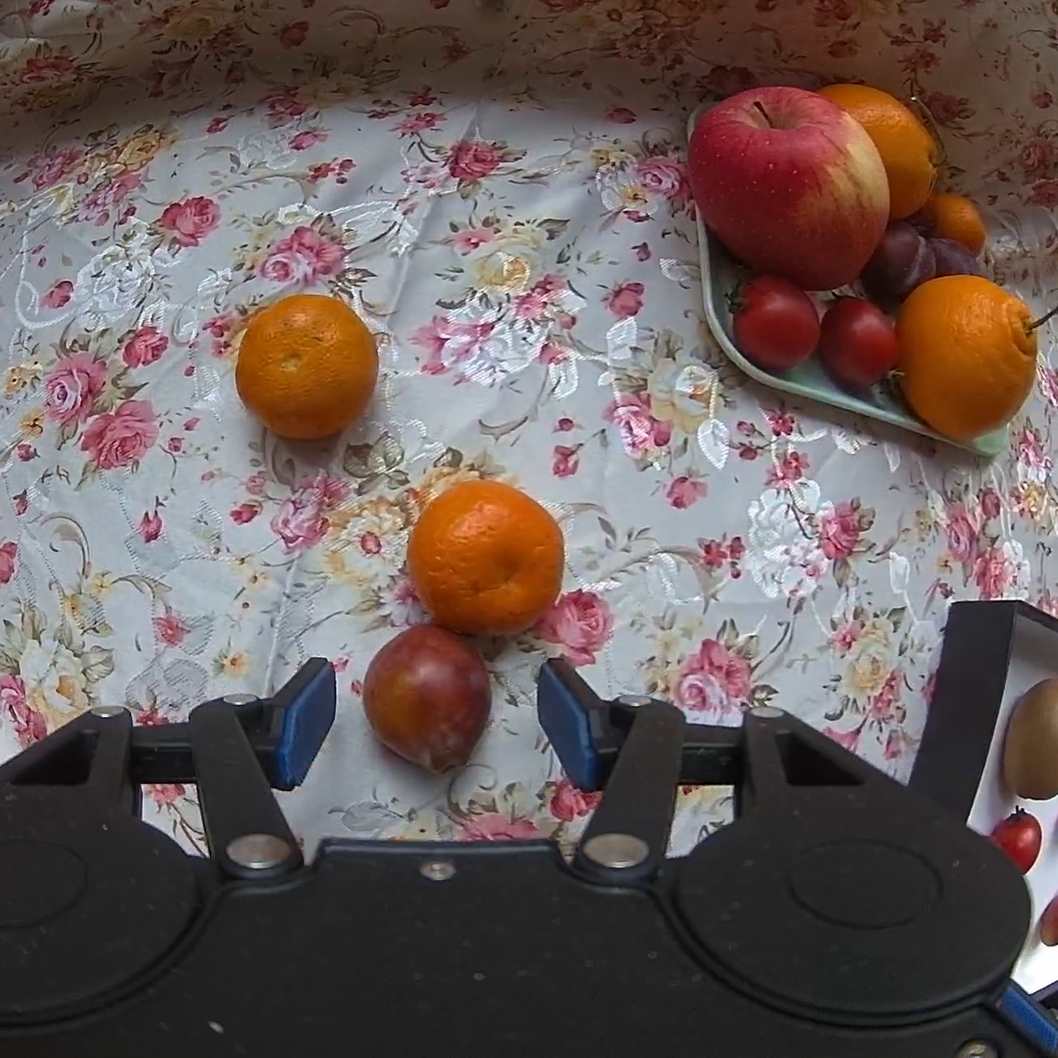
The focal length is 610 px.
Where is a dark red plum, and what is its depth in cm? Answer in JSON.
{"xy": [427, 697], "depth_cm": 15.2}
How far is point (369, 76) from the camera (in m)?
0.215
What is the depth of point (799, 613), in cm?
18.9
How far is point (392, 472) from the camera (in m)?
0.190
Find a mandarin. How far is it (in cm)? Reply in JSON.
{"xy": [485, 556], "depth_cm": 15.5}
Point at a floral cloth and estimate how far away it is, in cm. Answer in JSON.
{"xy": [27, 406], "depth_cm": 18.7}
